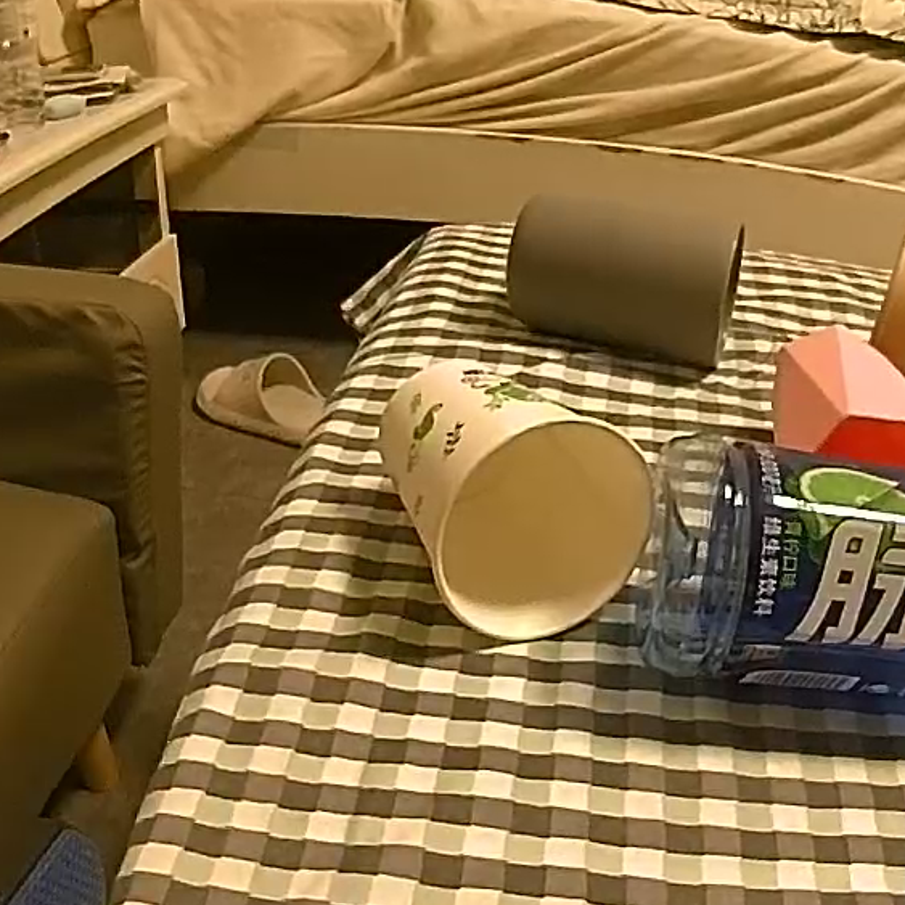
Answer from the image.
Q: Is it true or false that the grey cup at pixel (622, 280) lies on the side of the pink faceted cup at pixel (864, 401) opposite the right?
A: true
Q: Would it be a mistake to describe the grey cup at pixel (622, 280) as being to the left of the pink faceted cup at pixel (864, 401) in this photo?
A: no
